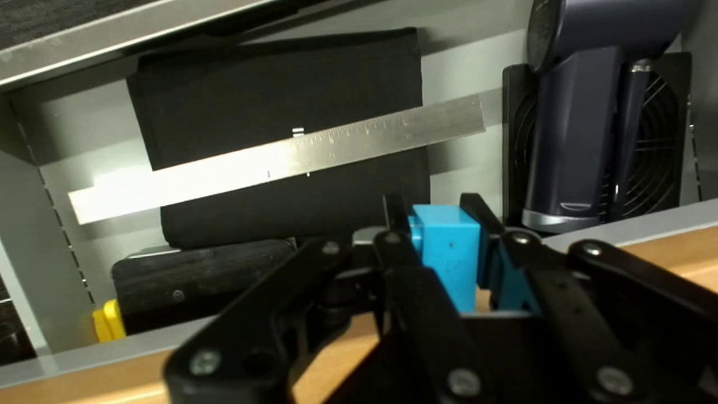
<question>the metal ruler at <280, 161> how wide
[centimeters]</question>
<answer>2.7cm</answer>
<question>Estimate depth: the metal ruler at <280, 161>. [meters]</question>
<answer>0.296m</answer>
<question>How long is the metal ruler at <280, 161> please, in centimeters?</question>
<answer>30.5cm</answer>
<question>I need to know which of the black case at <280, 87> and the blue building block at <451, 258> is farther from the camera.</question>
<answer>the black case</answer>
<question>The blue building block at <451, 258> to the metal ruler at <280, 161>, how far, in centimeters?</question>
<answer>18.6cm</answer>
